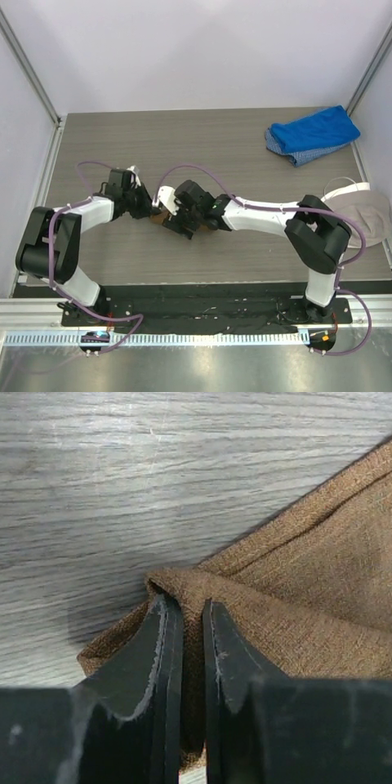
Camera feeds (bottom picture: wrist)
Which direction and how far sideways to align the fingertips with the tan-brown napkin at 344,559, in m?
0.066 m right, roughly.
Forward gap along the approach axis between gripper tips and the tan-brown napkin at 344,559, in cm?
About 4.5 cm, forward only.
